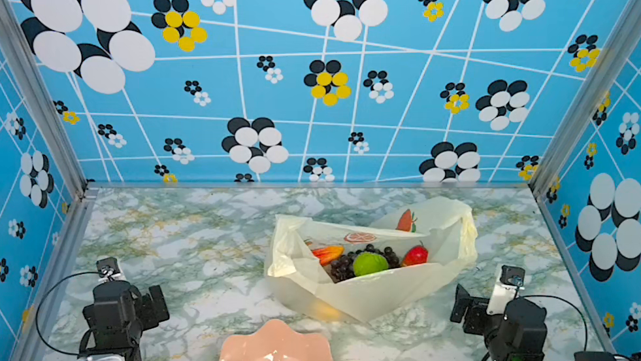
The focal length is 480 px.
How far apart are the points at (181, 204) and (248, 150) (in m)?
0.213
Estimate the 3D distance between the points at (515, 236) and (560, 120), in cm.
28.6
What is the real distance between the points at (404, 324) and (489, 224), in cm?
36.2
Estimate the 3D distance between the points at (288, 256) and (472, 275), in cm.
53.3
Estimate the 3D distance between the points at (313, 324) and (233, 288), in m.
0.190
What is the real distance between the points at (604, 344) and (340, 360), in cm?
56.1
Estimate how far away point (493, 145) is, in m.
1.181
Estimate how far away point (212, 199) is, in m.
1.204
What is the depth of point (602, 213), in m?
1.039
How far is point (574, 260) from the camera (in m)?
1.129
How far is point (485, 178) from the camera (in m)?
1.262
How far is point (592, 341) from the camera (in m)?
0.957
